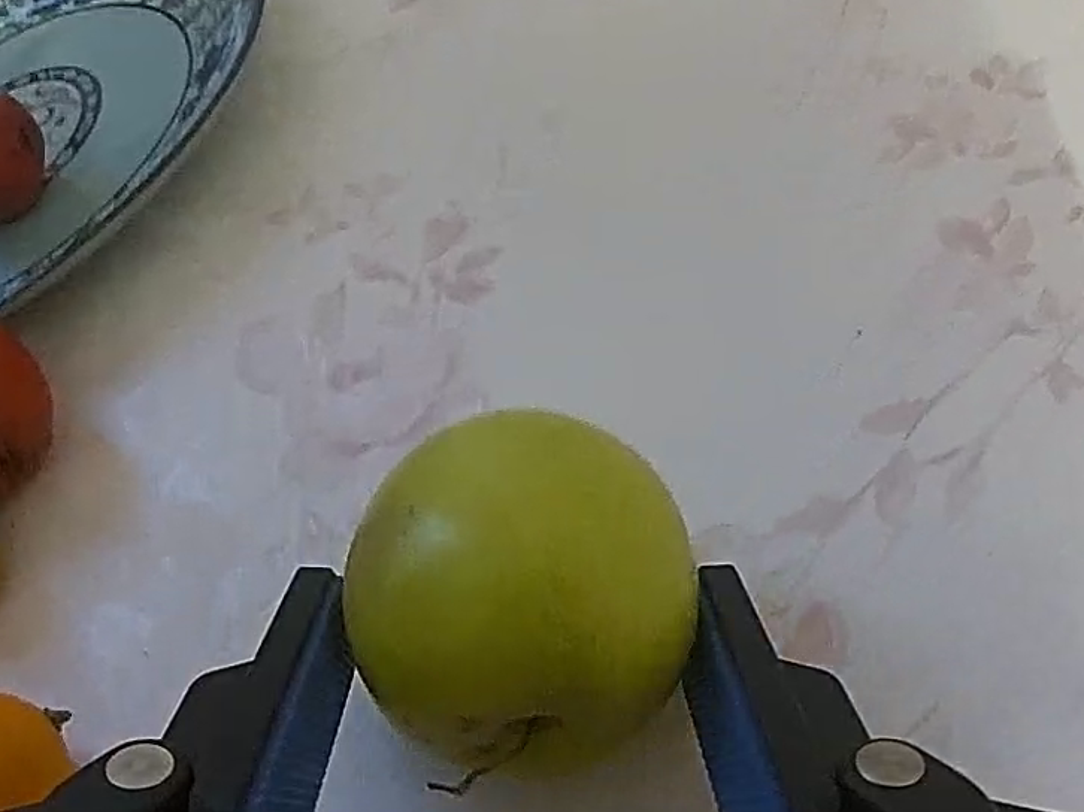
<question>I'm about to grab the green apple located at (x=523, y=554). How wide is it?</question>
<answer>4.0 cm</answer>
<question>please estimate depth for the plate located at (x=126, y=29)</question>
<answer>24.4 cm</answer>
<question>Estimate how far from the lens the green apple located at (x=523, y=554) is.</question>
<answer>9.4 cm</answer>
